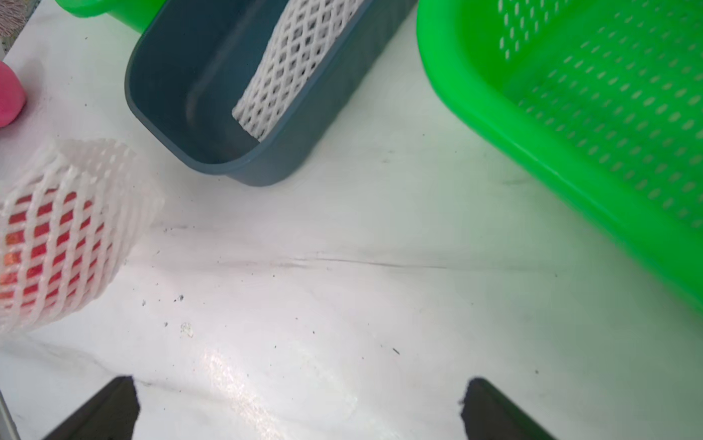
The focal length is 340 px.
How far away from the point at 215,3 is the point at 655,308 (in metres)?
0.349

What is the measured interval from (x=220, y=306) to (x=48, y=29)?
476 millimetres

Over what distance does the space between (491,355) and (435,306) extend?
0.120 ft

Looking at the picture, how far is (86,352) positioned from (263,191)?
0.688 ft

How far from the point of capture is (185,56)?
0.274 m

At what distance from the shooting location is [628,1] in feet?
0.750

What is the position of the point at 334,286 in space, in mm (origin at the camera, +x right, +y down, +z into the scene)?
(-14, 42, 233)

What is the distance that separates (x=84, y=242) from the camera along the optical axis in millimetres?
140

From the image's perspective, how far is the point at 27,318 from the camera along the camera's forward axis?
0.132 metres

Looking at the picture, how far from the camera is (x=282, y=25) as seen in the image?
0.222 meters

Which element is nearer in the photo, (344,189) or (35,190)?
(35,190)

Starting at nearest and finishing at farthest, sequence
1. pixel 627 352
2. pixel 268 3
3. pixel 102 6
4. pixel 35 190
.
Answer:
1. pixel 35 190
2. pixel 627 352
3. pixel 102 6
4. pixel 268 3

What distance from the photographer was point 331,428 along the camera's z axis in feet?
0.700

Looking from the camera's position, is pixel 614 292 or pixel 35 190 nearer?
pixel 35 190

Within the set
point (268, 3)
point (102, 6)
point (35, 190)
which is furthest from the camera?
point (268, 3)

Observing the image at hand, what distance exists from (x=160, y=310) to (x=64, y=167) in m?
0.167

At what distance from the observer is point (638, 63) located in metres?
0.220

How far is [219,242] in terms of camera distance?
262mm

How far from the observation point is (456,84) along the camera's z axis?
14.3 cm

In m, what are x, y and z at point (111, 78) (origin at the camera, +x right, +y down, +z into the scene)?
(-0.277, -0.153, 0.347)

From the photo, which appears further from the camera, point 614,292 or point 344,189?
point 344,189

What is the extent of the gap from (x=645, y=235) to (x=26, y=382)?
1.470ft

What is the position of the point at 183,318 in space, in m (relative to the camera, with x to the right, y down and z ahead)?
(-0.136, 0.073, 0.254)
